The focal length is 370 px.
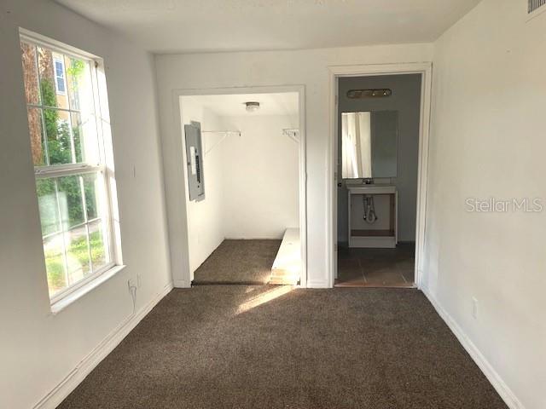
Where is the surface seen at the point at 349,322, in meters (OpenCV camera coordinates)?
(0.61, 0.94, 2.97)

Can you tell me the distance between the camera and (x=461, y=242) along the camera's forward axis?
2645 mm

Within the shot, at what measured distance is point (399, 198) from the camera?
17.3ft

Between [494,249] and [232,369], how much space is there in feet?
5.74

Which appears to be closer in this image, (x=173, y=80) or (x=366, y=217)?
(x=173, y=80)

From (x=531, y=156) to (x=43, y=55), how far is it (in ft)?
8.82

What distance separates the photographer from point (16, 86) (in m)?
1.88

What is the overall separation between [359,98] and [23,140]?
13.5ft

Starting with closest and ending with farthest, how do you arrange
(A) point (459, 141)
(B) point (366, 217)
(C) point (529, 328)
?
(C) point (529, 328)
(A) point (459, 141)
(B) point (366, 217)

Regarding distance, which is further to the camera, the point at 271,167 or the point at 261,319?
the point at 271,167

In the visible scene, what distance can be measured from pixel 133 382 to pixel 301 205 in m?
2.05

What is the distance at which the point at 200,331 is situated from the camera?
2881 mm

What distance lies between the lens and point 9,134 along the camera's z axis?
71.6 inches

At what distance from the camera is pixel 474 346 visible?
2.41 metres

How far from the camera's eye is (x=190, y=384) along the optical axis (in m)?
2.24

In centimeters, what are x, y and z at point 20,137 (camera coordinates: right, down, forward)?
(-128, -34, 189)

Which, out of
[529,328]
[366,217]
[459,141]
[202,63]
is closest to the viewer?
[529,328]

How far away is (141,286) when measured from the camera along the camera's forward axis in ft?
10.3

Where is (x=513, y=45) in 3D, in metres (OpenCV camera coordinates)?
(1.26, -0.84, 1.95)

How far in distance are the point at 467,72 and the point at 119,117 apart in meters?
2.52

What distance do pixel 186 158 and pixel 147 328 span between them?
5.68 feet

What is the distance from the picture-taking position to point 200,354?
256cm

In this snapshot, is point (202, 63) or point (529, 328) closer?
point (529, 328)
